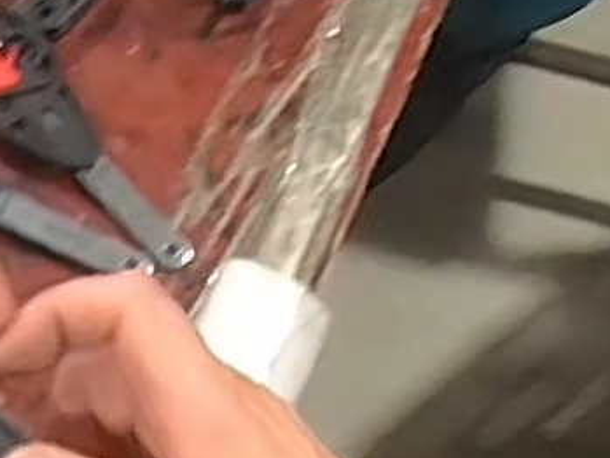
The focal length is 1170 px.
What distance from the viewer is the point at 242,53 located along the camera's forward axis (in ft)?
1.554

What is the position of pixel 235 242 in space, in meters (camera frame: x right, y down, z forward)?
(-0.026, 0.005, 0.439)

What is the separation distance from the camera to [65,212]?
428 millimetres

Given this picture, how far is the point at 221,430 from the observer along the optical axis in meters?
0.287

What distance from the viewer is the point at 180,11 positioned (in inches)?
18.77

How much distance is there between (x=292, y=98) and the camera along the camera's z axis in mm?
472

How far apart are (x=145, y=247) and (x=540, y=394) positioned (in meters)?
0.807

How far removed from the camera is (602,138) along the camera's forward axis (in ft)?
4.169

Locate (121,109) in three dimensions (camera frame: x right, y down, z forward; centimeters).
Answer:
(-7.3, -4.7, 45.8)

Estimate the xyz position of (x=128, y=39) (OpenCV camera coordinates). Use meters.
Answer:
(-0.072, -0.077, 0.471)

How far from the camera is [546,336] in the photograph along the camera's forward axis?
115.9 cm

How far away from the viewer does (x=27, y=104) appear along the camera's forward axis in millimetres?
438

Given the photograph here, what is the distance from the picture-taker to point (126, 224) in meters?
0.431

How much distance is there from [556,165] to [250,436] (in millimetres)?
1038

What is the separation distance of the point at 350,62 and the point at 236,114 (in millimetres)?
55
